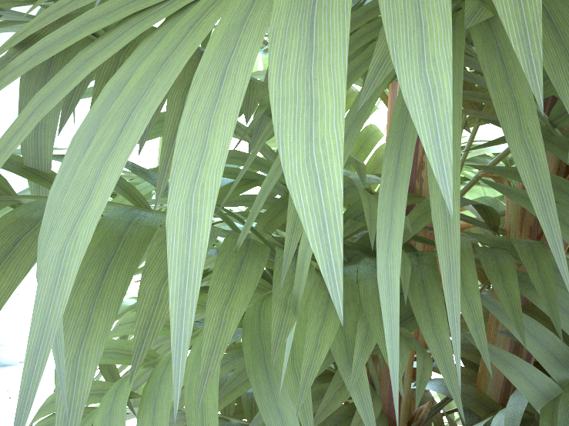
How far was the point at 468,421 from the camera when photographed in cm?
40

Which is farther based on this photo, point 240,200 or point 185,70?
point 240,200

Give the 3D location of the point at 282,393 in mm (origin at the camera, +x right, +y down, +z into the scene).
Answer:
(-1, 66, 253)

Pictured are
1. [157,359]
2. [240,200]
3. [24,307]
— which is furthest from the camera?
[24,307]

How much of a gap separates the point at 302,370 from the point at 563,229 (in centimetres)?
15

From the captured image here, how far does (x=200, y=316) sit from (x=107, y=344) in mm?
127

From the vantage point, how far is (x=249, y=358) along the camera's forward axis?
263 mm

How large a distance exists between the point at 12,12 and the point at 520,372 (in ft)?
0.80

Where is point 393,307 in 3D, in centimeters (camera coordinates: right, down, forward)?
(3, 3, 20)

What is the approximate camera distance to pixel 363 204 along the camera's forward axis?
10.0 inches

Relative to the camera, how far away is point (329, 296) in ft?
0.87

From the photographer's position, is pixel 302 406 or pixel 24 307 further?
pixel 24 307

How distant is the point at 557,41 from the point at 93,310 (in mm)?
150

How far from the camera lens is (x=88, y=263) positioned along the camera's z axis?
20 cm

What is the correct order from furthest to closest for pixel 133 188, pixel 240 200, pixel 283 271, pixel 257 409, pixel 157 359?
pixel 257 409 > pixel 240 200 > pixel 157 359 > pixel 133 188 > pixel 283 271

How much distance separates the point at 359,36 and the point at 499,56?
0.06 meters

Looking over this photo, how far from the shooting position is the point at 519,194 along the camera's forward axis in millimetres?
316

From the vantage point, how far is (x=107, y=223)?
22 cm

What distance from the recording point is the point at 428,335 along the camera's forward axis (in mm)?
266

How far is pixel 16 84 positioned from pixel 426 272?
125 centimetres

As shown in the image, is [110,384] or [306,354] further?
[110,384]

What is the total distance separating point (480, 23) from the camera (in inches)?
8.1

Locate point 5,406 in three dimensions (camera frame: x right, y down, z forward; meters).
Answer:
(-0.76, 0.53, 1.95)
